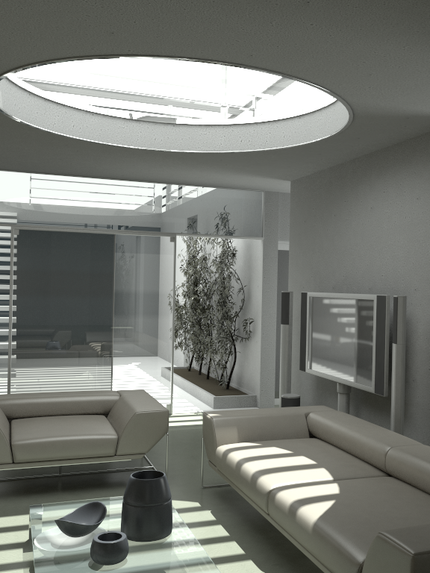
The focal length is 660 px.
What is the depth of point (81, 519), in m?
3.389
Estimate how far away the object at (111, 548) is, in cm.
313.0
